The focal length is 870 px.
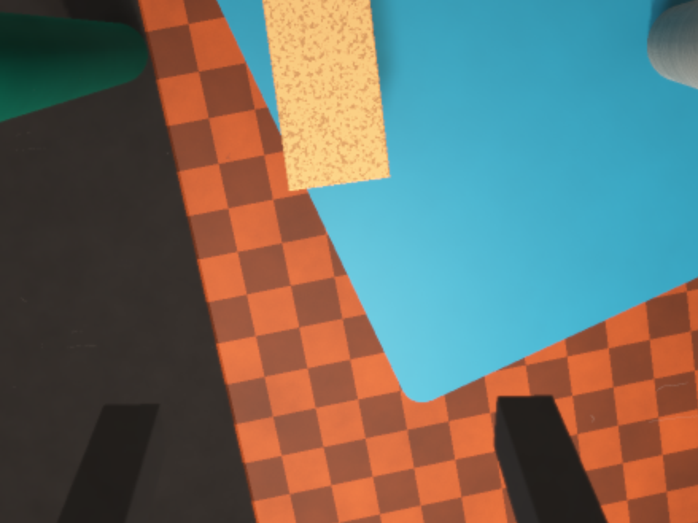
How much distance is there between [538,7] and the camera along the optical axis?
557mm

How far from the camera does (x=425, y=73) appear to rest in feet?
1.843

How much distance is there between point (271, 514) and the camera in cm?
63.1

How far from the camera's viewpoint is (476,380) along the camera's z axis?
61.9 centimetres

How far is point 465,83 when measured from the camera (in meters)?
0.566

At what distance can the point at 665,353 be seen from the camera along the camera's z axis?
2.054ft

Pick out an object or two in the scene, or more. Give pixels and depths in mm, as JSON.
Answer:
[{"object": "box", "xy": [323, 53], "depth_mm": 458}]

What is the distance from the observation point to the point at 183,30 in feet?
1.779

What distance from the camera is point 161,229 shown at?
137.9 centimetres
